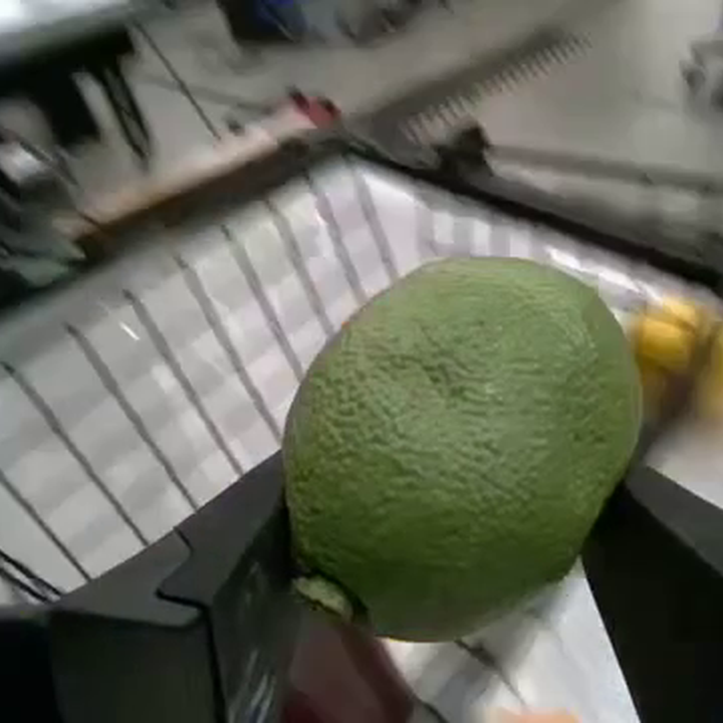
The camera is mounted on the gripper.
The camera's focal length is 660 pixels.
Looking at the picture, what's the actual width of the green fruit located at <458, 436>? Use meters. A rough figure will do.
0.04 m
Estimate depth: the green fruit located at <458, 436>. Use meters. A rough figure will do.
0.09 m
